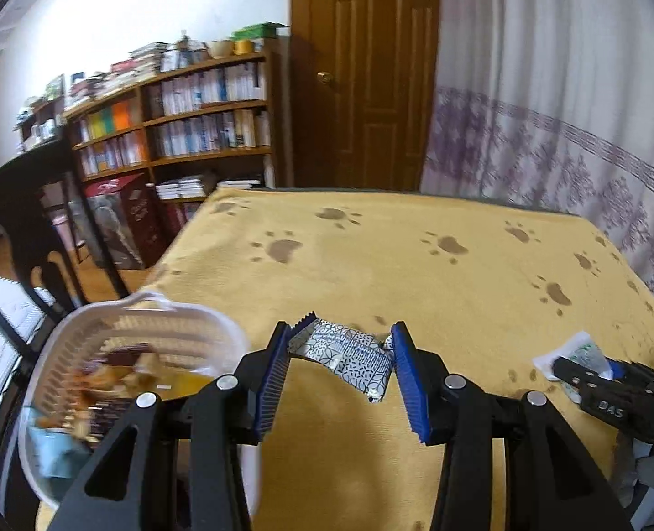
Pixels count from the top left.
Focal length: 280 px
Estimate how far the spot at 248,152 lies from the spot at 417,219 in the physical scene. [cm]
about 124.4 centimeters
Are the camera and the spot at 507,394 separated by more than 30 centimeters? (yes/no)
no
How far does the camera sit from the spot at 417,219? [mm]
about 411 millimeters
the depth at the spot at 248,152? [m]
about 1.384 meters
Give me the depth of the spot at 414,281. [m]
about 0.307 meters
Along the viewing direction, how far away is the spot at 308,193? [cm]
about 47.0 centimeters
